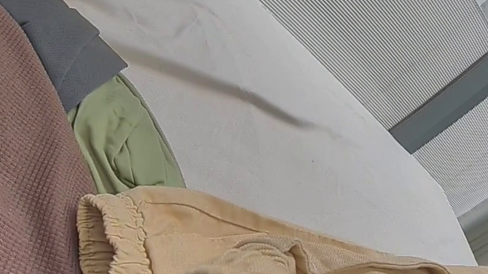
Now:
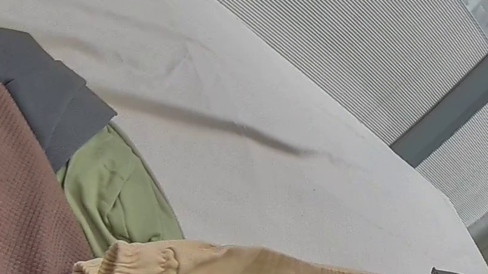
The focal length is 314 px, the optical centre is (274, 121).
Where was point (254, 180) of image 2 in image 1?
[255, 145]
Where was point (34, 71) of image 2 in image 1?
[50, 15]
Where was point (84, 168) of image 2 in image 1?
[94, 111]
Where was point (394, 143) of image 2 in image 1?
[392, 128]
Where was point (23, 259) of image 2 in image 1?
[31, 191]
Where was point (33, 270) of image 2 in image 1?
[39, 202]
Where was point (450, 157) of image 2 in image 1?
[445, 148]
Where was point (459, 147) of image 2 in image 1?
[456, 138]
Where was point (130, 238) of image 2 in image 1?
[135, 182]
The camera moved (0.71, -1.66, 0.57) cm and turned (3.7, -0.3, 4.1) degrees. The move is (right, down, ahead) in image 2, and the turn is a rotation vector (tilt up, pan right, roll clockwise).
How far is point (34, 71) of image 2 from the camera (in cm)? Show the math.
Match in image 1: (50, 15)
Lens distortion: too large to triangulate
Estimated depth ≈ 19.2 cm
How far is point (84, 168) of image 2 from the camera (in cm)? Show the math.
Match in image 1: (94, 111)
Lens distortion: too large to triangulate
Estimated depth ≈ 19.0 cm
